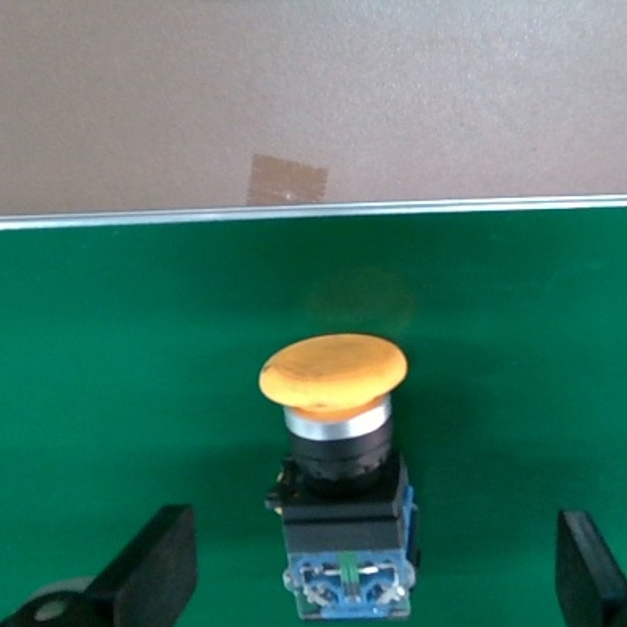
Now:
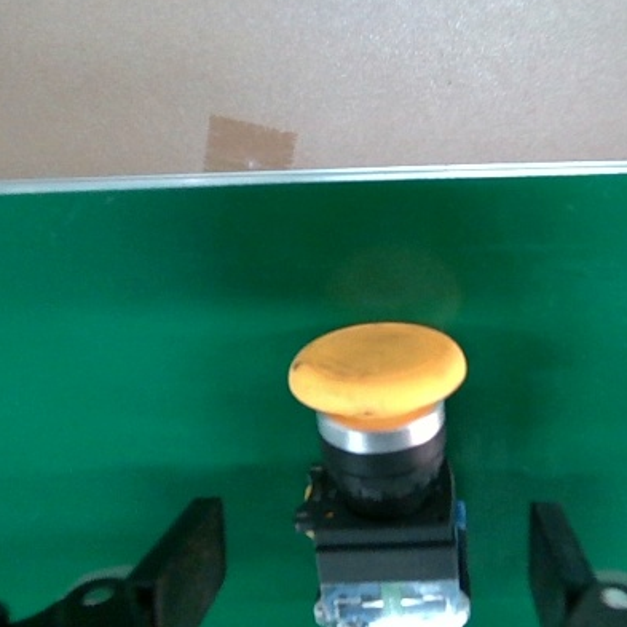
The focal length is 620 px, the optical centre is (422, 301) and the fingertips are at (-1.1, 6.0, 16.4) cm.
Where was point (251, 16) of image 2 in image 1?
[290, 70]
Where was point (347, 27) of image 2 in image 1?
[372, 78]
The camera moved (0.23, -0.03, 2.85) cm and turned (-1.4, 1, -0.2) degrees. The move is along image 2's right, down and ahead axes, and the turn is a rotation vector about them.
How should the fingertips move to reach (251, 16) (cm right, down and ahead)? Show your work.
Match in image 1: (290, 70)
Lens distortion: small
Without the rotation = (290, 70) rotated by (1.4, -1, 0.2) degrees = (278, 51)
Shift in y = 51 - 16 = 35 px
Pixels from centre = 51 - 301 = -250 px
Depth = (focal length * move down - pixels from centre * move ahead) / shift = (620 * (-0.03) - (-250) * 2.85) / 35 = (-18.6 - (-712.5)) / 35 = 693.9 / 35 = 19.8 cm
Right of the camera = (x - centre x) * depth / focal length = (251 - 422) * 19.8 / 620 = -5.5 cm
Down from the camera = (y - centre y) * depth / focal length = (16 - 301) * 19.8 / 620 = -9.1 cm
From the fingertips = (right, down, depth) - fingertips = (-5.5, -9.1, 19.8) - (-1.1, 6.0, 16.4) = (-4.4, -15.1, 3.4) cm
Would the fingertips close on that exact spot? no
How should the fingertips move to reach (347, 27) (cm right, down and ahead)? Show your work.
Match in image 1: (372, 78)
Lens distortion: small
Without the rotation = (372, 78) rotated by (1.4, -1, 0.2) degrees = (361, 60)
Shift in y = 60 - 27 = 33 px
Pixels from centre = 60 - 301 = -241 px
Depth = (focal length * move down - pixels from centre * move ahead) / shift = (620 * (-0.03) - (-241) * 2.85) / 33 = (-18.6 - (-686.85)) / 33 = 668.25 / 33 = 20.2 cm
Right of the camera = (x - centre x) * depth / focal length = (347 - 422) * 20.2 / 620 = -2.4 cm
Down from the camera = (y - centre y) * depth / focal length = (27 - 301) * 20.2 / 620 = -8.9 cm
From the fingertips = (right, down, depth) - fingertips = (-2.4, -8.9, 20.2) - (-1.1, 6.0, 16.4) = (-1.3, -14.9, 3.8) cm
Would the fingertips close on that exact spot? no
